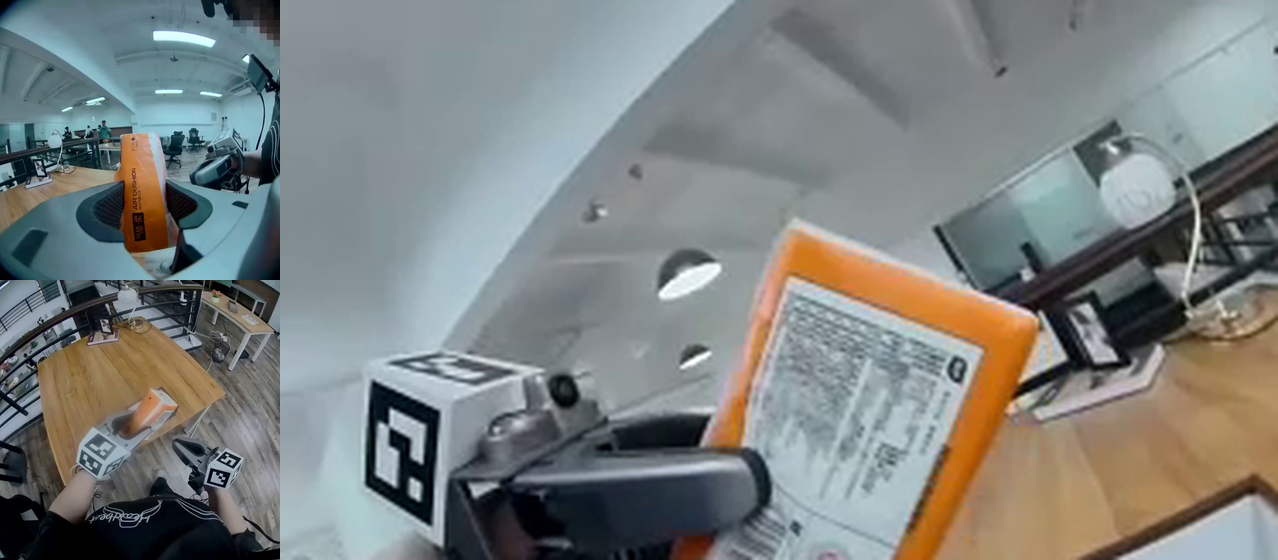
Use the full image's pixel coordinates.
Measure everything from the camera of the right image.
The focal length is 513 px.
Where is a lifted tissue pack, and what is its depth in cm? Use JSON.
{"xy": [856, 391], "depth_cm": 16.9}
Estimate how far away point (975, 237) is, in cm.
731.1
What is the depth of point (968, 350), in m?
0.161
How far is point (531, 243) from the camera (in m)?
2.161
